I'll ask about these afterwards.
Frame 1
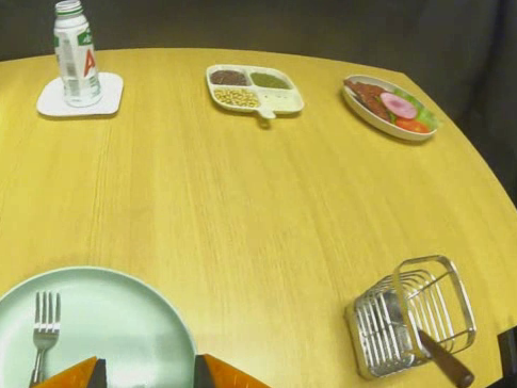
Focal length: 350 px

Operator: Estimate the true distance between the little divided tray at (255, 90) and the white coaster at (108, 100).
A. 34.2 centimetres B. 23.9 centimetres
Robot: B.
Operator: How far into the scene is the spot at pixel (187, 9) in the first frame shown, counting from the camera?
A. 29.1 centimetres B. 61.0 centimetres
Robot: B.
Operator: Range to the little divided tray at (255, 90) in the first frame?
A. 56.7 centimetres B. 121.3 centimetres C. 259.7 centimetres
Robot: A.
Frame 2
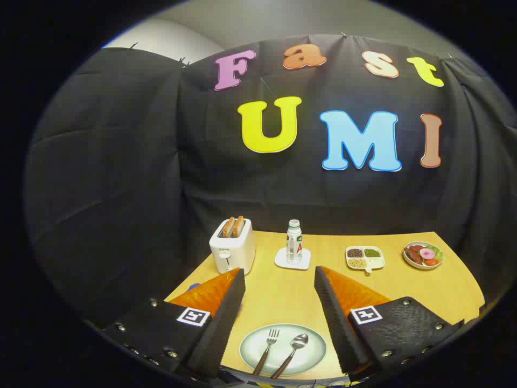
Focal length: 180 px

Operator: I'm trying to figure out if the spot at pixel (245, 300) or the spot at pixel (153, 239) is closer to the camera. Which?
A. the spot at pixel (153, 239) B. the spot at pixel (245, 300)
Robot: B.
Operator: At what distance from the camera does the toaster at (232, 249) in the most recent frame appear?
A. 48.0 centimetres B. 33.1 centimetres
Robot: A.
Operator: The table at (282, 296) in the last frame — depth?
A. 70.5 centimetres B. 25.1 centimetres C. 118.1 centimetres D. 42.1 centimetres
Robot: D.
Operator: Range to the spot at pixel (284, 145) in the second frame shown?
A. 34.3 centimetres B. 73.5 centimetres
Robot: B.
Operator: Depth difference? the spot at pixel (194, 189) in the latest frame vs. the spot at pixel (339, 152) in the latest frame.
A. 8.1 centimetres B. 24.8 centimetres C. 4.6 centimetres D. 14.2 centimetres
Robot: B.
